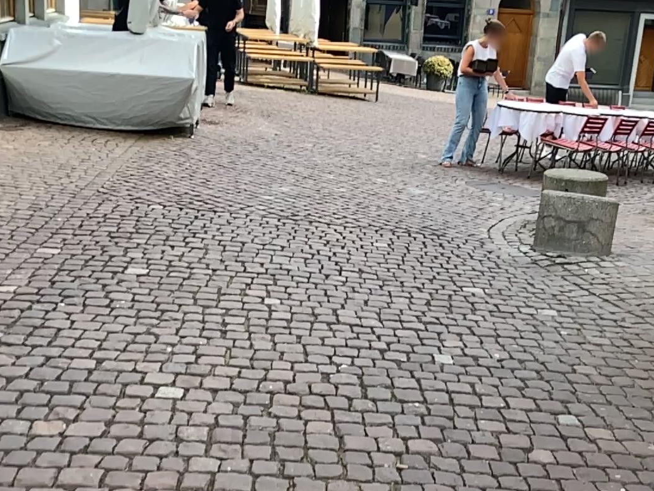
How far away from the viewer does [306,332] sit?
4288 millimetres

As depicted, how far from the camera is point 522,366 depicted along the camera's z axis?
13.4 ft

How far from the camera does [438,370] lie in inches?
156

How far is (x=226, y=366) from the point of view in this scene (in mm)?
3794

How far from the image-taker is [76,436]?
10.1 ft

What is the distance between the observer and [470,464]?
3.09 m

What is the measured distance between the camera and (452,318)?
4.71 m

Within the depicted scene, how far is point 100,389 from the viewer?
3465 mm
